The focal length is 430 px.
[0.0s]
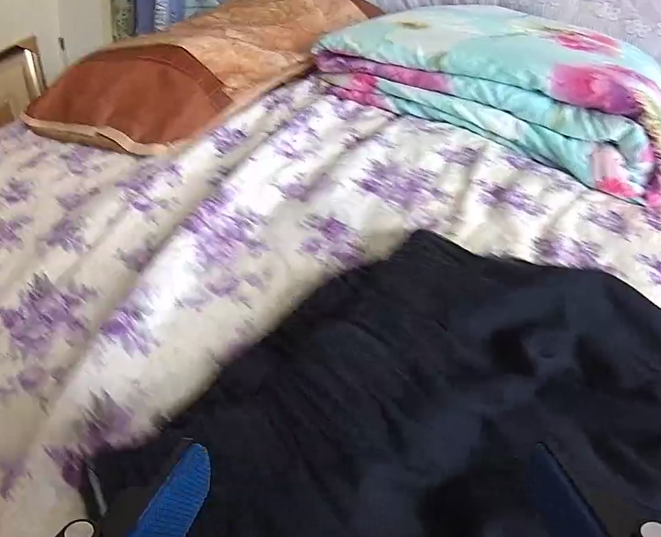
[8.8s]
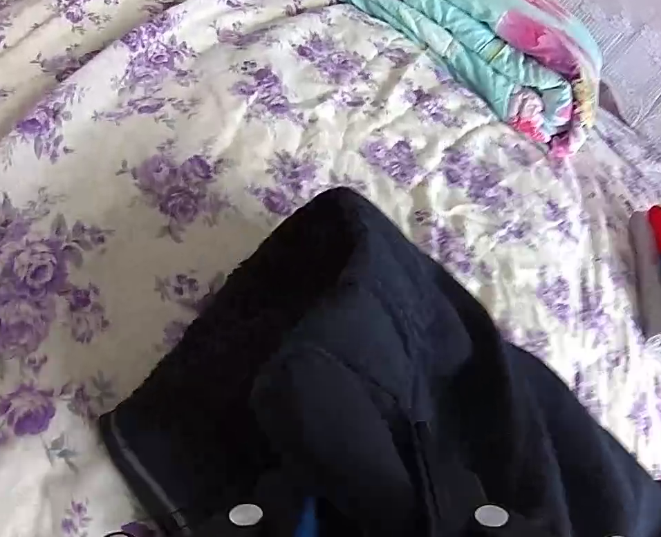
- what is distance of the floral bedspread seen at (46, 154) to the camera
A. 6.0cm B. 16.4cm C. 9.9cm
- B
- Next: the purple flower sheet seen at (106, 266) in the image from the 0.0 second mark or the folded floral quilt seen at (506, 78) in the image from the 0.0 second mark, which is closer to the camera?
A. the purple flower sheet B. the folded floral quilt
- A
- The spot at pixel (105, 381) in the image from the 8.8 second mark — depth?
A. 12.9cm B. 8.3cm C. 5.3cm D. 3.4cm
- A
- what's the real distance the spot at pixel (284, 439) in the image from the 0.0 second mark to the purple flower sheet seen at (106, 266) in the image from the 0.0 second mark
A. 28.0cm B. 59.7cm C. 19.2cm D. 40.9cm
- C
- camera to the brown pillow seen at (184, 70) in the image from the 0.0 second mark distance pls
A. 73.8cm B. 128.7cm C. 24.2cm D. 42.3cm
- D
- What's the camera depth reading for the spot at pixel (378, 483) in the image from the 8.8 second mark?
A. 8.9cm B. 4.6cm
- A
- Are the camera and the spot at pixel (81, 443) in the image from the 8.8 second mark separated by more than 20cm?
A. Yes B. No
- B
